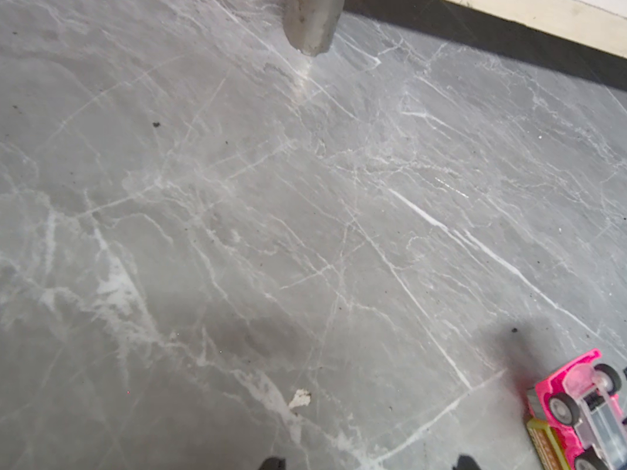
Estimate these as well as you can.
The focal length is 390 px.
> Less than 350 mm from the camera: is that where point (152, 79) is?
yes
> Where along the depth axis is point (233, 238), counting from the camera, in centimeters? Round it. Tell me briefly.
The camera is separated from point (233, 238) by 16 cm.
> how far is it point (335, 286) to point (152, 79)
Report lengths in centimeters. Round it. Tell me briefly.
The segment joining point (335, 286) and point (152, 79) has a length of 11 cm.
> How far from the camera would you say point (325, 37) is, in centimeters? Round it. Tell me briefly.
From the lens, point (325, 37) is about 19 cm away.
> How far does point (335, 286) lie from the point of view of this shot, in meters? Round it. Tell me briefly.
Measured from the camera, point (335, 286) is 0.16 m away.
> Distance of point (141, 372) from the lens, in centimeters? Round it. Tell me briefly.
From where the picture was taken, point (141, 372) is about 14 cm away.
